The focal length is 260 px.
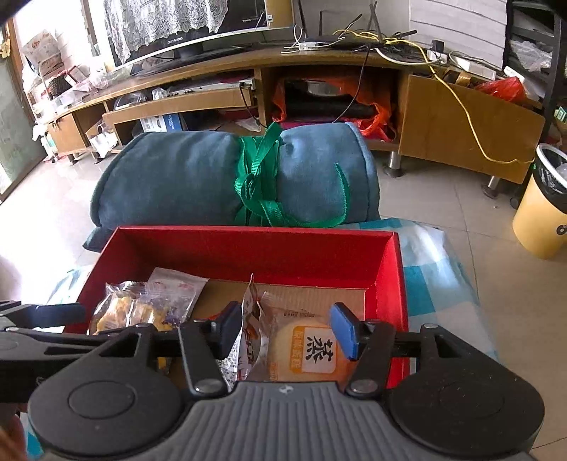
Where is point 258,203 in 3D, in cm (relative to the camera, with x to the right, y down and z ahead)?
(-3.1, -4.6, 27.7)

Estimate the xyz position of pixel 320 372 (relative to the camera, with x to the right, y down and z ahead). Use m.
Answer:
(0.022, 0.082, 0.158)

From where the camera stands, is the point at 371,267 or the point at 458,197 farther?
the point at 458,197

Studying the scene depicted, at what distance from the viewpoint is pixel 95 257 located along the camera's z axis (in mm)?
691

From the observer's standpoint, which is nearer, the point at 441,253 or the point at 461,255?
the point at 441,253

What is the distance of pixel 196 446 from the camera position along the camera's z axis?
0.118 ft

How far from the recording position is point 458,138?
0.549 meters

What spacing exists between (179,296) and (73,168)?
67.89 inches

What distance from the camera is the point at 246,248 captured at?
23.4cm

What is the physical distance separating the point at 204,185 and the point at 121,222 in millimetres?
108

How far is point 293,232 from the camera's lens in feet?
0.696

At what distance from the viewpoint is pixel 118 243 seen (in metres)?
0.246

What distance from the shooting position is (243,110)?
0.863 metres

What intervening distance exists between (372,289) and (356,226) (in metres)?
0.075

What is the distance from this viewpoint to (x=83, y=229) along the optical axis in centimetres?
80.1

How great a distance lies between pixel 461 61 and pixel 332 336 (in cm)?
84.6

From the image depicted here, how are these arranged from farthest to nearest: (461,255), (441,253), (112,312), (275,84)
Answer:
(275,84)
(461,255)
(441,253)
(112,312)

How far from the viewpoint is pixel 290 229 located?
0.214m

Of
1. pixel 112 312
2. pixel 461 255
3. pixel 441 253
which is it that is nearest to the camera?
pixel 112 312

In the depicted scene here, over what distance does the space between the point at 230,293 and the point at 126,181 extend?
0.185 meters

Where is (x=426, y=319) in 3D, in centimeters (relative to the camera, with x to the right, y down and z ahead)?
(12.9, 6.8, 21.5)

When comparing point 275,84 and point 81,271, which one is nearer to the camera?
point 81,271

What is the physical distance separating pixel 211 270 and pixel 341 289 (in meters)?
0.133
